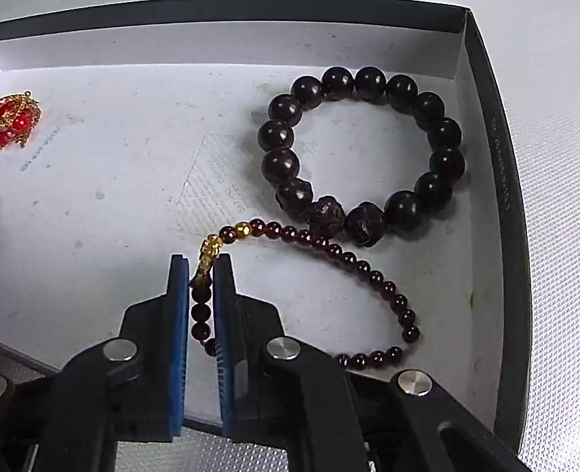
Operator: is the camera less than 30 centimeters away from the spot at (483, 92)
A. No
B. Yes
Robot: B
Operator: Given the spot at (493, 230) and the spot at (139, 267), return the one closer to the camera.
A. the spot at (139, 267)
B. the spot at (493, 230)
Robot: B
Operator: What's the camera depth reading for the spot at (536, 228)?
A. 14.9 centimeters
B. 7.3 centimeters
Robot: A
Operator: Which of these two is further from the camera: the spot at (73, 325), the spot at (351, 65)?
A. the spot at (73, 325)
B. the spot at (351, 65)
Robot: B
